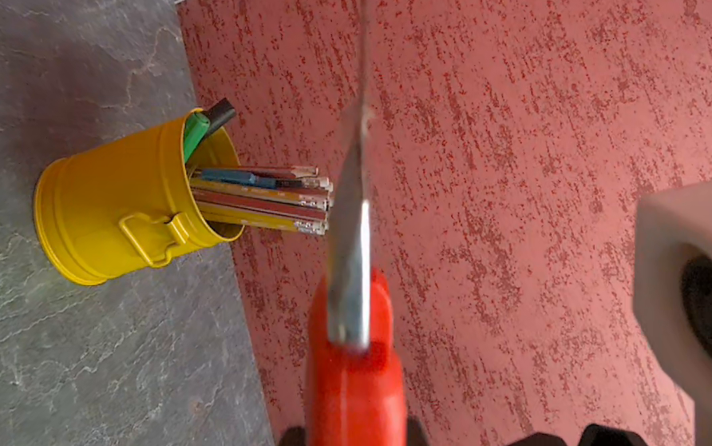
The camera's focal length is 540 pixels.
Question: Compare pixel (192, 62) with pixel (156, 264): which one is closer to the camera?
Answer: Pixel (156, 264).

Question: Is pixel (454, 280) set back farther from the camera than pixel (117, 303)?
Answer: Yes.

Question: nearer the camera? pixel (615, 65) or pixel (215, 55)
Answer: Pixel (615, 65).

